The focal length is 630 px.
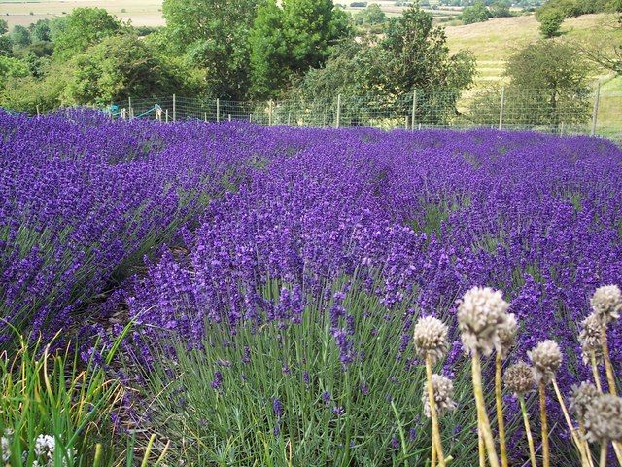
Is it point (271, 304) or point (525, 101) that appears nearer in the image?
point (271, 304)

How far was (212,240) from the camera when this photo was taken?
2.89 m

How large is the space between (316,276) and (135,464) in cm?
87

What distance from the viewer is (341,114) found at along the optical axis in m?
18.8

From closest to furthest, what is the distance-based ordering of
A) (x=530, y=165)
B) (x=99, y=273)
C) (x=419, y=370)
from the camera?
1. (x=419, y=370)
2. (x=99, y=273)
3. (x=530, y=165)

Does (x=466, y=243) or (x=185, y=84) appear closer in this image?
(x=466, y=243)

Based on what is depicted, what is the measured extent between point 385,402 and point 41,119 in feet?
20.2

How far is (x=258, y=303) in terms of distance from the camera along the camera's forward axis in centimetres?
208

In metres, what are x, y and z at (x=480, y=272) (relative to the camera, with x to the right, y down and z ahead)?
(0.65, 0.15, 2.43)

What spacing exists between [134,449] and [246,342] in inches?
19.6

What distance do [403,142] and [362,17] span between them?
68.2 meters

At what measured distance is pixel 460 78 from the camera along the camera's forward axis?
23078 mm

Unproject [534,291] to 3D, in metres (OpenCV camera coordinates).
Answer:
(0.74, 0.19, 2.09)

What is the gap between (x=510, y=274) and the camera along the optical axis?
2689 millimetres

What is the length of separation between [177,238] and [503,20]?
219 ft

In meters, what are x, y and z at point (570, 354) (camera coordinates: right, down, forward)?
(0.88, 0.41, 2.16)

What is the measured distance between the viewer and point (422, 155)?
6719 mm

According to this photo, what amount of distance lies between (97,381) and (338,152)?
16.7 ft

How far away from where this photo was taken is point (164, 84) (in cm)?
2350

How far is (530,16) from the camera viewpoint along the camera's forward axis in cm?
6519

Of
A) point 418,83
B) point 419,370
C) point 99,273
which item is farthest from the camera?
point 418,83

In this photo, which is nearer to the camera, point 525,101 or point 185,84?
point 525,101

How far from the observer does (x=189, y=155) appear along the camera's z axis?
535 centimetres
